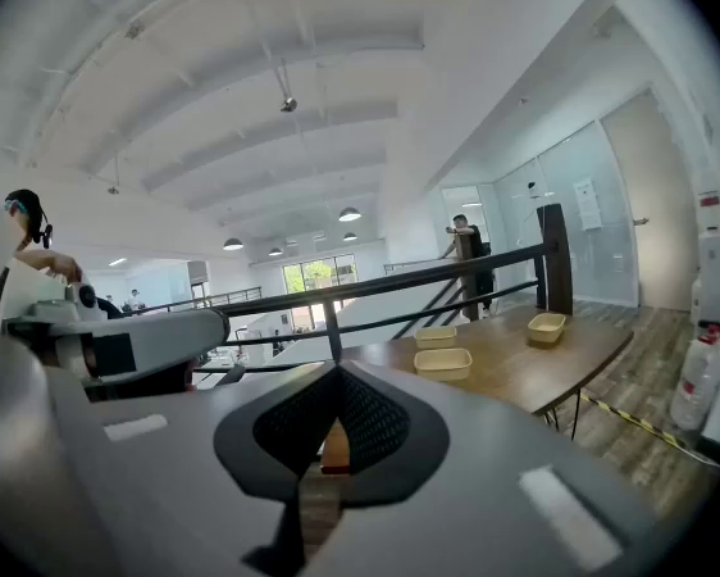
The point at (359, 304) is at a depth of 251 centimetres.
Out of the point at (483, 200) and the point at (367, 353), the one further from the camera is the point at (483, 200).
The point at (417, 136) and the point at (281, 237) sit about 468 centimetres from each other.
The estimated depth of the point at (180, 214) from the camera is 339 centimetres.
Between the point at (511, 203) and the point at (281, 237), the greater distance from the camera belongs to the point at (281, 237).
